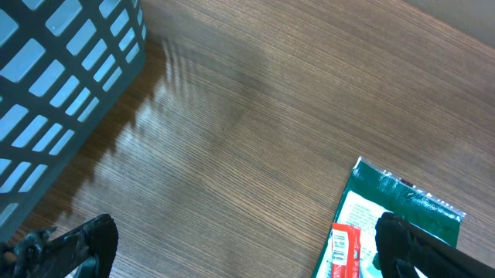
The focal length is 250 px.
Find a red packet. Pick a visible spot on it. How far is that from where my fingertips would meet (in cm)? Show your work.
Where the fingertips would meet: pixel (246, 228), depth: about 9.5 cm
Red packet: pixel (346, 234), depth: about 27.6 cm
Forward = object depth - fingertip depth = 27.6 - 9.5 = 18.1 cm
Right of the fingertips: about 10.9 cm
Down from the fingertips: about 7.1 cm
Straight-line distance = sqrt(forward^2 + right^2 + down^2) = sqrt(18.1^2 + 10.9^2 + 7.1^2) = 22.3 cm
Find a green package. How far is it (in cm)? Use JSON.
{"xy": [379, 193], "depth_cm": 29.3}
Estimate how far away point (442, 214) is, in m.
0.293
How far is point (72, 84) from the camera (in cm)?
19.6
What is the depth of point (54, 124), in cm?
20.1
